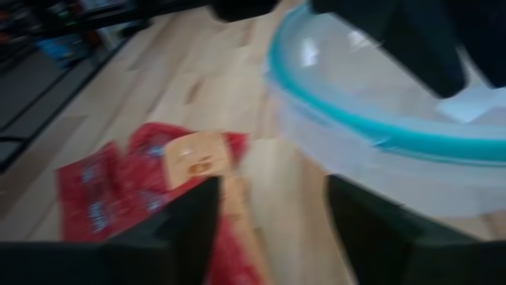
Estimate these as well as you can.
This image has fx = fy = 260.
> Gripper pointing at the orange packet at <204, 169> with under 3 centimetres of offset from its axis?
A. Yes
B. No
B. No
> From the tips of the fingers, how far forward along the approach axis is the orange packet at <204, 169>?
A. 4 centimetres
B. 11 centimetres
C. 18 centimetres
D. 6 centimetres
D. 6 centimetres
